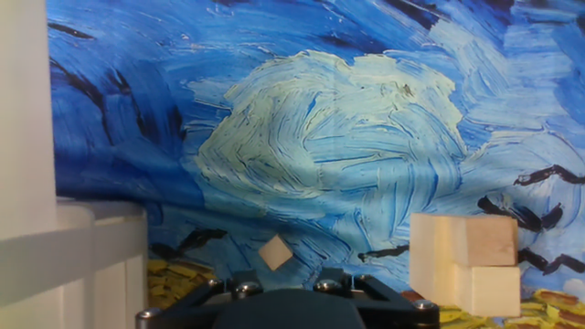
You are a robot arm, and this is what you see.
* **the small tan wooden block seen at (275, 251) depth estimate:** 33.6 centimeters
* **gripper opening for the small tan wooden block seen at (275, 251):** 2.1 centimeters
